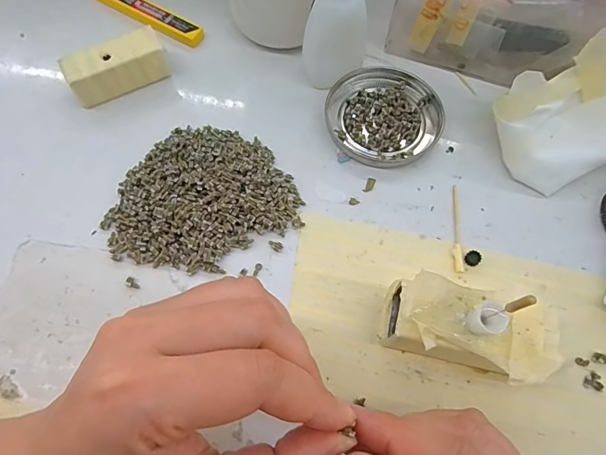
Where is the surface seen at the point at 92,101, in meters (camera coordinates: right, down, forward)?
(-0.144, -0.086, 0.286)

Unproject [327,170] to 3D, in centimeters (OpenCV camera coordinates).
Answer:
(1.6, -3.8, 27.6)

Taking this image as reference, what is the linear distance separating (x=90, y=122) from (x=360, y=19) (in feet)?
0.642

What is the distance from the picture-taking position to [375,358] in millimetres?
228

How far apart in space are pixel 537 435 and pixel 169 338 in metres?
0.196

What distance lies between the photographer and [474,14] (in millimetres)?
271

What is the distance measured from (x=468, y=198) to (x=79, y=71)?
0.264m

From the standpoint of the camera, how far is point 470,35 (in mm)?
285

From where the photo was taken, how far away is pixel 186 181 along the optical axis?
0.859 ft

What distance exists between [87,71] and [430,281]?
0.815 ft

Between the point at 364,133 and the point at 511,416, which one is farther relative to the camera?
the point at 364,133

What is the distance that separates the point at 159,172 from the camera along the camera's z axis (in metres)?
0.263

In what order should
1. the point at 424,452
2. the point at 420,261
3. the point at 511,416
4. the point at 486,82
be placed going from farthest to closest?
the point at 486,82, the point at 420,261, the point at 511,416, the point at 424,452

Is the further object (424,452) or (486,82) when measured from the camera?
(486,82)

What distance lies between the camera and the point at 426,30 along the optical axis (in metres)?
0.296

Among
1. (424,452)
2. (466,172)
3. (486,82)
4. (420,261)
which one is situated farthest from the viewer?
(486,82)

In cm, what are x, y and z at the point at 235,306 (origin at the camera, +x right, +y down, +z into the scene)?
(-2.3, 2.7, 14.2)

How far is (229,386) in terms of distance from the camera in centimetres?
12.1

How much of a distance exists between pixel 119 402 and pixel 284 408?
48mm

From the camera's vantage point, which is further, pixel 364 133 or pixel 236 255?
pixel 364 133

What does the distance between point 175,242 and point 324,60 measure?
0.515 ft

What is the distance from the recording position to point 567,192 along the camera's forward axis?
0.273m

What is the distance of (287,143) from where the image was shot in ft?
0.934
